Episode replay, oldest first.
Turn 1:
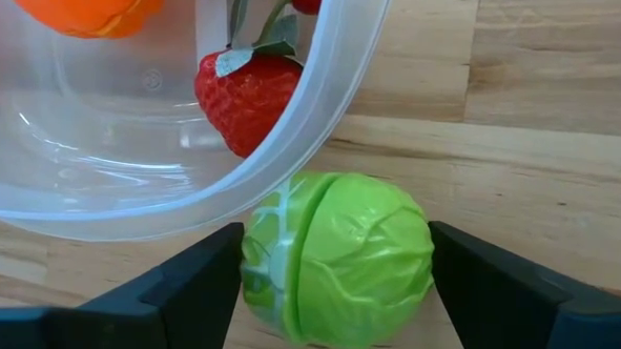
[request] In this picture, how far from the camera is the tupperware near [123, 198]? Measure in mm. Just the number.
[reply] 137
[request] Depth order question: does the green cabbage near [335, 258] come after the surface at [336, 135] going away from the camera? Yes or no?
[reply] no
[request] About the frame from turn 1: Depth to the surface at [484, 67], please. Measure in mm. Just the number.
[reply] 105
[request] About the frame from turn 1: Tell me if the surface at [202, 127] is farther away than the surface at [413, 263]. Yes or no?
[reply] yes
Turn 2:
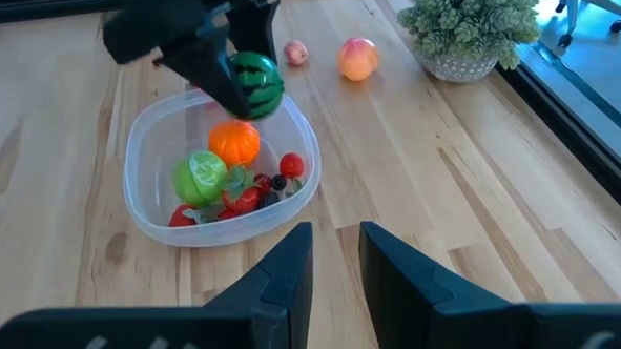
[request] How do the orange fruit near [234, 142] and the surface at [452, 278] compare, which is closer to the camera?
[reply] surface at [452, 278]
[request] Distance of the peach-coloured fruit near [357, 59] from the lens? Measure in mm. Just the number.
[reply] 424
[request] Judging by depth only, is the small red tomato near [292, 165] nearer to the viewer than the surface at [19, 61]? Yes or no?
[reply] yes
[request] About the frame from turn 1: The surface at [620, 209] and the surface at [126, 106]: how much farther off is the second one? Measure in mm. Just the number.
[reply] 39
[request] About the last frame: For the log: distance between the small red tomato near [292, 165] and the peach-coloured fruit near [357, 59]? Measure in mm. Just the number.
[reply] 179
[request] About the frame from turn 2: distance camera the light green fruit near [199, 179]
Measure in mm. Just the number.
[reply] 292
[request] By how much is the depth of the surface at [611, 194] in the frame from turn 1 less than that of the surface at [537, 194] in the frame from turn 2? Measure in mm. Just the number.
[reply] 243
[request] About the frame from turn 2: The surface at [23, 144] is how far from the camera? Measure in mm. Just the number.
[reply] 381
